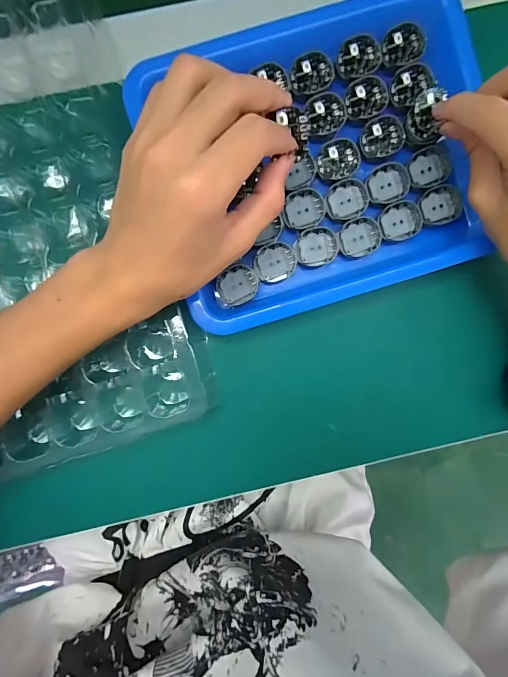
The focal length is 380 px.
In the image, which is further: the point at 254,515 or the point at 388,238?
the point at 254,515

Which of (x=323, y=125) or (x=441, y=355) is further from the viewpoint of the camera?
(x=441, y=355)

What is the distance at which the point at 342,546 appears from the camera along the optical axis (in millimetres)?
275

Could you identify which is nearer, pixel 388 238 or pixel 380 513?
pixel 388 238

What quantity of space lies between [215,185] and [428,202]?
0.553 feet

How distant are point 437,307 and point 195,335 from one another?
0.179m

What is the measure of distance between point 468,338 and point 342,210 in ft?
0.435

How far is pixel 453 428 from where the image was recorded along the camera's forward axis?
0.280 metres

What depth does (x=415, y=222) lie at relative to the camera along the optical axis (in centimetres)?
25.8

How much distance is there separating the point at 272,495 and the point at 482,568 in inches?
7.11

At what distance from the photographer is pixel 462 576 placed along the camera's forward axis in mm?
305

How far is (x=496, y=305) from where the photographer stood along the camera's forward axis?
271mm

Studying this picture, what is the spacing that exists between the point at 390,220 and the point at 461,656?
0.261 m

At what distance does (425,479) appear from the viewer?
1017 mm

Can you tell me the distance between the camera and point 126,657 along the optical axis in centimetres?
28.5

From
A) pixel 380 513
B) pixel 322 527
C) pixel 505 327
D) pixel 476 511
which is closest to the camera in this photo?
pixel 505 327

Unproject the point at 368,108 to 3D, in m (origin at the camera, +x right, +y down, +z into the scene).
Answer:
(0.076, -0.152, 0.249)

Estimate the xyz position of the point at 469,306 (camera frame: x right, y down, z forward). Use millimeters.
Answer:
(157, -24, 275)

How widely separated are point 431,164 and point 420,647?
0.296 m

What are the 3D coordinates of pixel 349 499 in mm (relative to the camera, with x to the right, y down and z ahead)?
(94, 159, 373)

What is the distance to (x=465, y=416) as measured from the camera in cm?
27.8

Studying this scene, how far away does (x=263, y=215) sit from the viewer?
19.9 cm

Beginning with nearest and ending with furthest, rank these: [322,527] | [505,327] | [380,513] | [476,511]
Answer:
1. [505,327]
2. [322,527]
3. [476,511]
4. [380,513]
